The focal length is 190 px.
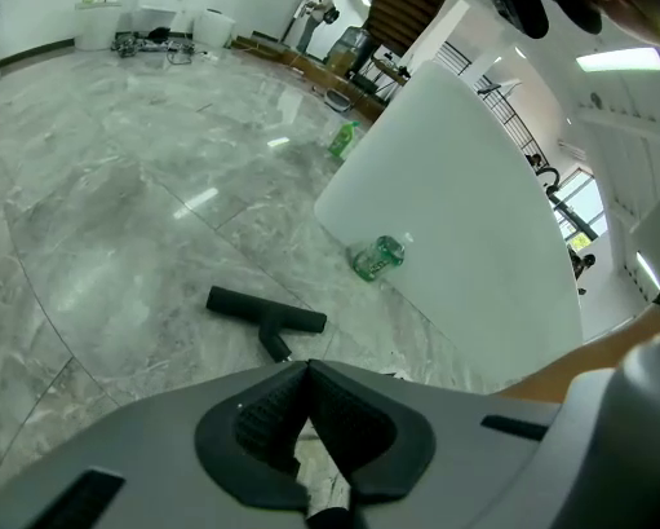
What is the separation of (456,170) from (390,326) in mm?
493

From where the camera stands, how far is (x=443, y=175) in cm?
45.0

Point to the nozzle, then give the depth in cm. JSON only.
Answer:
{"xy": [262, 312], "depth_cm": 37.1}

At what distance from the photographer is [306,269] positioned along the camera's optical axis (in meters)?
0.537

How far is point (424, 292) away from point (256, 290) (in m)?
0.596

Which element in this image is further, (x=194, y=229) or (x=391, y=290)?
(x=391, y=290)

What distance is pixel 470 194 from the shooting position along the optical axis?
1.482 ft

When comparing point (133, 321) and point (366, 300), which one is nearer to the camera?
point (133, 321)

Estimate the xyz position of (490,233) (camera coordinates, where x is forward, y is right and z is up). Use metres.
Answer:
(0.489, 0.466, 0.089)

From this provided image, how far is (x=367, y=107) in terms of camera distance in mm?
2766

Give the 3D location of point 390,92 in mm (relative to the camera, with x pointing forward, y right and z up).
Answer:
(2780, 1151, 3037)

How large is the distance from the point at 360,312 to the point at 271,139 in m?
0.864

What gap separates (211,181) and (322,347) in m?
0.563

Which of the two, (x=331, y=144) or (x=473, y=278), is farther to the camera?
(x=331, y=144)

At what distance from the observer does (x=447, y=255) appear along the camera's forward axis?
585 mm

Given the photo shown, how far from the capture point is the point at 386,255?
550mm

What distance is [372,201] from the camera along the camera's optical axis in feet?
1.846

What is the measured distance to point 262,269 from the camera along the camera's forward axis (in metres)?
0.458
